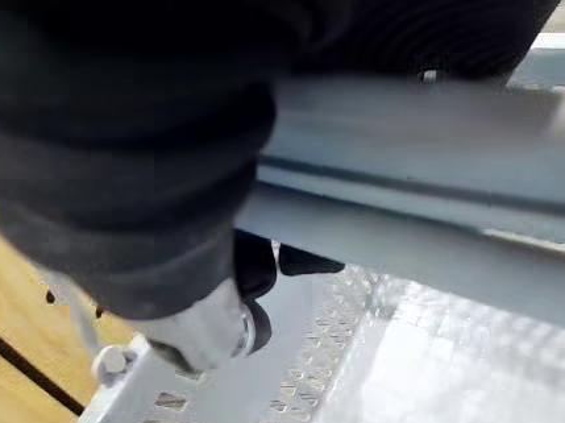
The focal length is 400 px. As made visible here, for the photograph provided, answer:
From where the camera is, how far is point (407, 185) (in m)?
0.07

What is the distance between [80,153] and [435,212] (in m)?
0.05

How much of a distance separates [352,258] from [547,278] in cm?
3.3

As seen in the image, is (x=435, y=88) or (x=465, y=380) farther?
(x=465, y=380)

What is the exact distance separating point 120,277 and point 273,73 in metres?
0.04

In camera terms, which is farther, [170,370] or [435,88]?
[170,370]

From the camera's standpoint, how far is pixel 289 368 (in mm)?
259

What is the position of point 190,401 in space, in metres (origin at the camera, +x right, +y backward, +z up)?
(-0.044, -0.186, -0.091)

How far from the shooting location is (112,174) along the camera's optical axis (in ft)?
0.17

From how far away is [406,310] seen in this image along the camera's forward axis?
12.74 inches

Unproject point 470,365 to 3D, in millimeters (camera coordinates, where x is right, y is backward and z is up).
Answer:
(146, -287, -119)

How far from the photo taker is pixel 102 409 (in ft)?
0.49

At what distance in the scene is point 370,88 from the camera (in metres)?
0.07

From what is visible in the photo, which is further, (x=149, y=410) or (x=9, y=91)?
(x=149, y=410)

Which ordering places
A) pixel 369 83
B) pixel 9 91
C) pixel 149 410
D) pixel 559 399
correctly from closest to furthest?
pixel 9 91 < pixel 369 83 < pixel 149 410 < pixel 559 399

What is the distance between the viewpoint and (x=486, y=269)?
0.06 metres

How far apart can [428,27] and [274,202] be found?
0.133 ft

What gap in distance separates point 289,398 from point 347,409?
0.06 metres

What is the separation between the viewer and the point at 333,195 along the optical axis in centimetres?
7.4

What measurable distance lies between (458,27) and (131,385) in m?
0.16

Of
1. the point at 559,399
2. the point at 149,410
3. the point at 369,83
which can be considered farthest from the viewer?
the point at 559,399

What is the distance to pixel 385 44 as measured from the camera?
71mm

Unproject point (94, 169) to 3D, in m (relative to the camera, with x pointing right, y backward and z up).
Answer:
(-0.023, -0.052, 0.005)
